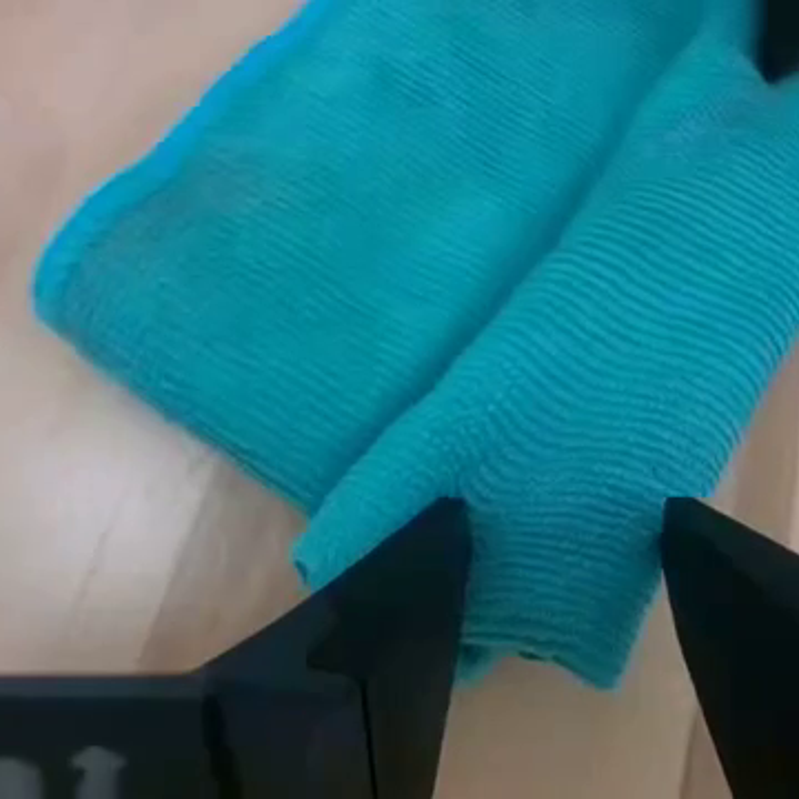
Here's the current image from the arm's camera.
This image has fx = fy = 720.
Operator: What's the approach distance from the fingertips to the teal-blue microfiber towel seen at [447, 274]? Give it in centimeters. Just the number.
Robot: 3.6
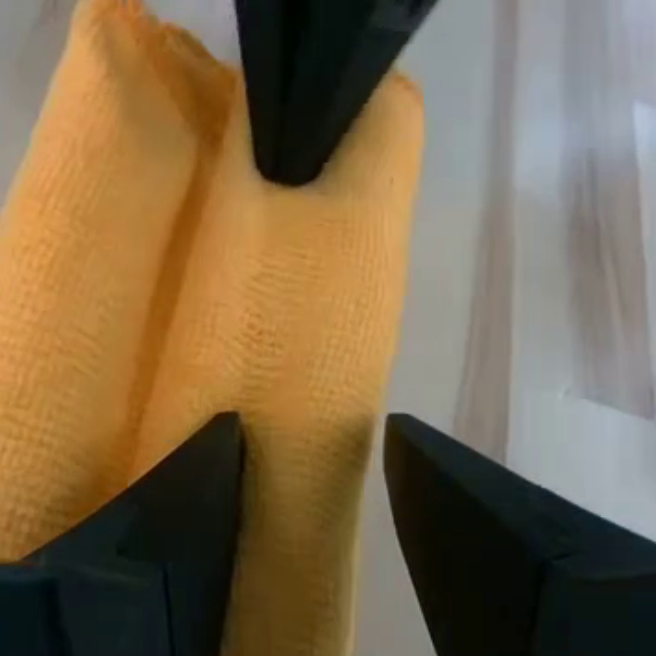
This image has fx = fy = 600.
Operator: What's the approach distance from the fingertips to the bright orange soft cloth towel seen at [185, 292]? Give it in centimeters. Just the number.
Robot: 2.3
